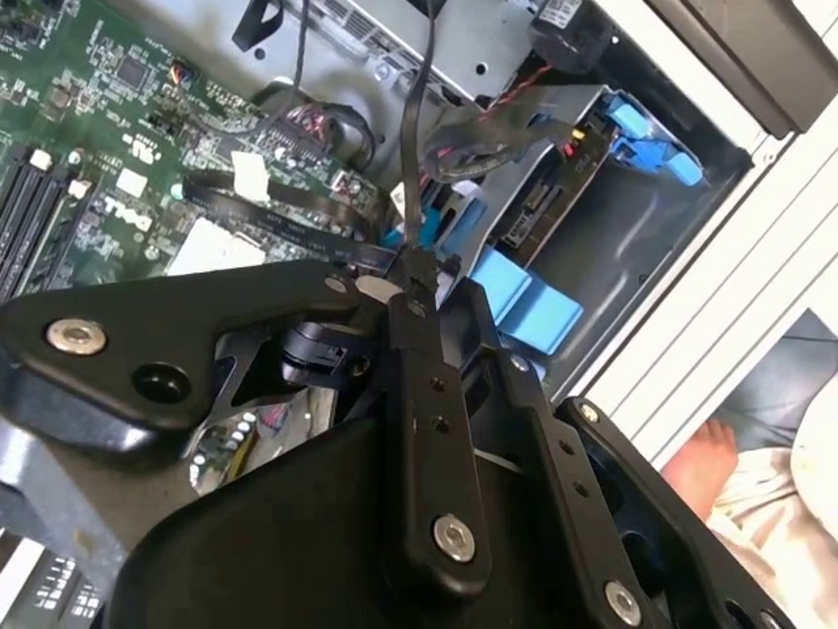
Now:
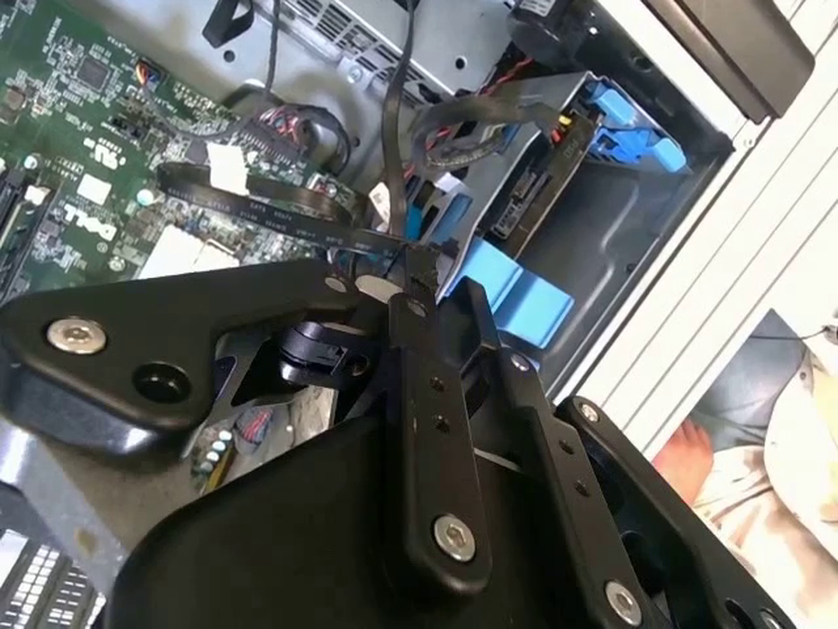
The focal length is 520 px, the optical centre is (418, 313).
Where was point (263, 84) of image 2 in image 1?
[292, 81]
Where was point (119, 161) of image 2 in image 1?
[155, 157]
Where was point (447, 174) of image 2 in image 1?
[464, 180]
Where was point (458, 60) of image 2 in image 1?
[479, 66]
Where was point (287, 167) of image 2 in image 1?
[313, 163]
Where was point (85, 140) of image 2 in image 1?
[124, 136]
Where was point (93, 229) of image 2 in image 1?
[130, 221]
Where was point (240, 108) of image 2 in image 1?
[268, 105]
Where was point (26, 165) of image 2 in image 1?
[70, 160]
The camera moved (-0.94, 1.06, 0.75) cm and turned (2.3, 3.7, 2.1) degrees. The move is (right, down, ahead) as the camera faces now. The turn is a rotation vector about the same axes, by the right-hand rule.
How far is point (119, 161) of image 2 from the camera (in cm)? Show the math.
Same point in image 1: (155, 157)
Lens distortion: small
Without the rotation = (155, 157) rotated by (-2.3, -3.7, -2.1) degrees = (109, 185)
Parallax in y = 185 - 161 = 24 px
Pixels from centre = 185 - 313 = -128 px
Depth = (focal length * move down - pixels from centre * move ahead) / parallax = (520 * 1.06 - (-128) * 0.75) / 24 = (551.2 - (-96)) / 24 = 647.2 / 24 = 27.0 cm
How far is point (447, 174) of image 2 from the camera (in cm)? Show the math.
Same point in image 1: (464, 180)
Lens distortion: small
Without the rotation = (464, 180) rotated by (-2.3, -3.7, -2.1) degrees = (426, 201)
Parallax in y = 201 - 174 = 27 px
Pixels from centre = 201 - 313 = -112 px
Depth = (focal length * move down - pixels from centre * move ahead) / parallax = (520 * 1.06 - (-112) * 0.75) / 27 = (551.2 - (-84)) / 27 = 635.2 / 27 = 23.5 cm
